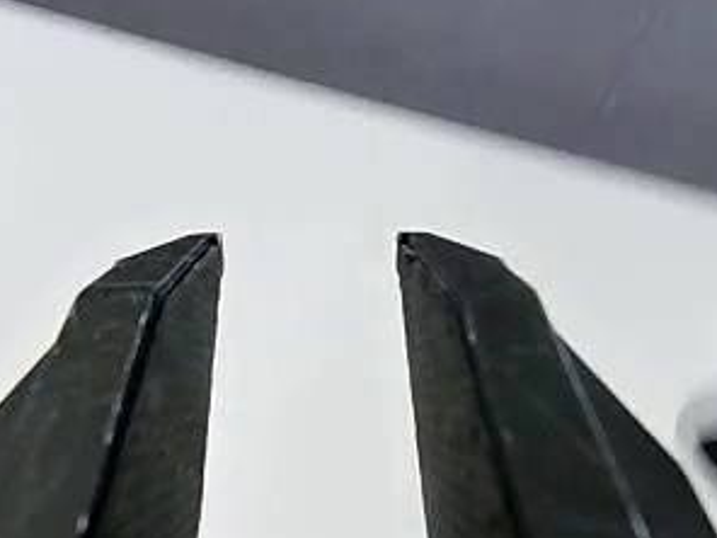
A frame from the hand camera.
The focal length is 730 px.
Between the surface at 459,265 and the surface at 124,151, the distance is 41.4 centimeters.
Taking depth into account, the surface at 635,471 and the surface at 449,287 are 2.5 centimeters apart.
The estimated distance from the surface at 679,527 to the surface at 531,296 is 2.5 centimeters.
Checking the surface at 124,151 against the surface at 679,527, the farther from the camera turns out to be the surface at 124,151.
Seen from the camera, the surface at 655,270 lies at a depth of 35.8 centimeters.
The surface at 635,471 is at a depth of 6.2 centimeters.
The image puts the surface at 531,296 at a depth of 7.6 centimeters.
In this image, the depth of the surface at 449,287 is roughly 7.8 centimeters.
